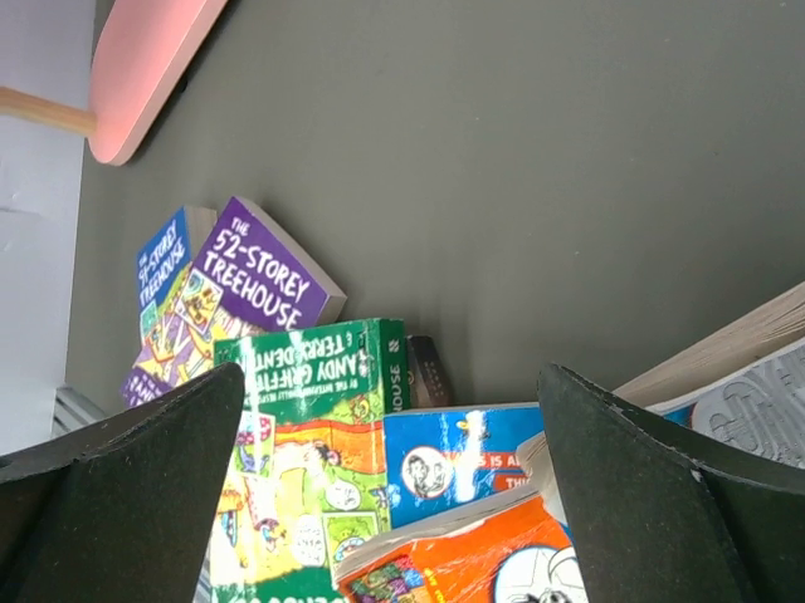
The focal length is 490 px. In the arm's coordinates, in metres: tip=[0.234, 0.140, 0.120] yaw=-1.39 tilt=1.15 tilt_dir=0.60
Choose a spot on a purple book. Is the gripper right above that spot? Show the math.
Purple book: at (271, 270)
Going straight down, the gripper lands at: (548, 369)
Error right in the picture ≈ -0.189 m
Error up in the picture ≈ 0.065 m
Picture right, in the arm's axes = (cos(yaw), sin(yaw)) = (cos(-1.39), sin(-1.39)) = (0.180, -0.984)
Picture up, in the arm's axes = (-sin(yaw), cos(yaw)) = (0.984, 0.180)
Move = error right × picture right + error up × picture up = -0.189 × (0.180, -0.984) + 0.065 × (0.984, 0.180) = (0.030, 0.198) m
Goal = tip + move = (0.234, 0.140) + (0.030, 0.198) = (0.264, 0.338) m
Length of the move = √(0.030² + 0.198²) = 0.200 m
Lined up (within 0.02 m)? 0.200 ≥ 0.02, so no
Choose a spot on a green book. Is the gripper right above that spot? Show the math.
Green book: at (310, 377)
Going straight down, the gripper lands at: (548, 369)
Error right in the picture ≈ -0.119 m
Error up in the picture ≈ -0.006 m
Picture right, in the arm's axes = (cos(yaw), sin(yaw)) = (cos(-1.39), sin(-1.39)) = (0.180, -0.984)
Picture up, in the arm's axes = (-sin(yaw), cos(yaw)) = (0.984, 0.180)
Move = error right × picture right + error up × picture up = -0.119 × (0.180, -0.984) + (-0.006) × (0.984, 0.180) = (-0.027, 0.116) m
Goal = tip + move = (0.234, 0.140) + (-0.027, 0.116) = (0.207, 0.256) m
Length of the move = √((-0.027)² + 0.116²) = 0.119 m
Lined up (within 0.02 m)? 0.119 ≥ 0.02, so no
